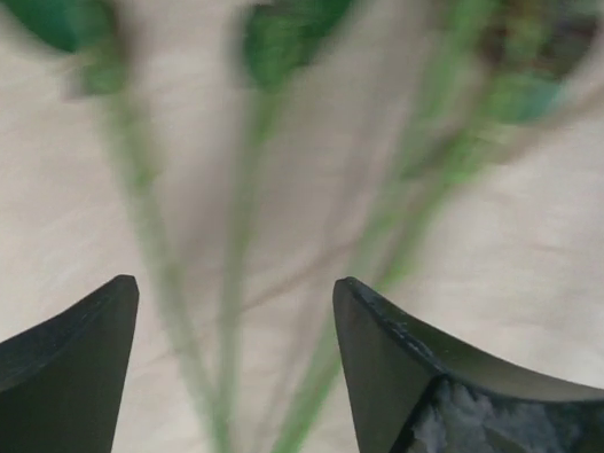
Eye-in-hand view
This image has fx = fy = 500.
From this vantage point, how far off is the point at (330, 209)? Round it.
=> 24 centimetres
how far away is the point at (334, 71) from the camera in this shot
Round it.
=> 25 centimetres
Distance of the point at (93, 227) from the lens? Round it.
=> 24 centimetres
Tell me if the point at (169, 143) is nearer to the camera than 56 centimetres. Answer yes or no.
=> Yes
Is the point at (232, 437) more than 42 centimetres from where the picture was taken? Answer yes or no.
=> No
